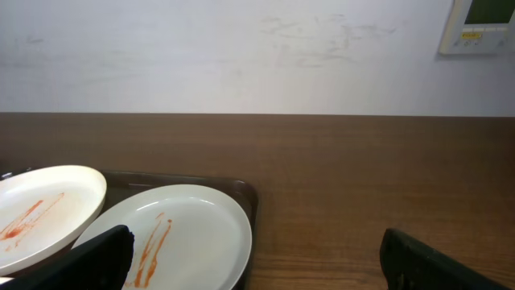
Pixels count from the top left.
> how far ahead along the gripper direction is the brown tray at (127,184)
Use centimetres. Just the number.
26.3
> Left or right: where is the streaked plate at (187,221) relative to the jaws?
left
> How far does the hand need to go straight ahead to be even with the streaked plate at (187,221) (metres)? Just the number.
0.182
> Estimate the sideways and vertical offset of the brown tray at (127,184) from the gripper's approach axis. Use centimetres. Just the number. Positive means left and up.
(19.7, -14.9)
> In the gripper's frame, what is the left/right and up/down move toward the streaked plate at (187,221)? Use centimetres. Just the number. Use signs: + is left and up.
(8.6, -15.2)
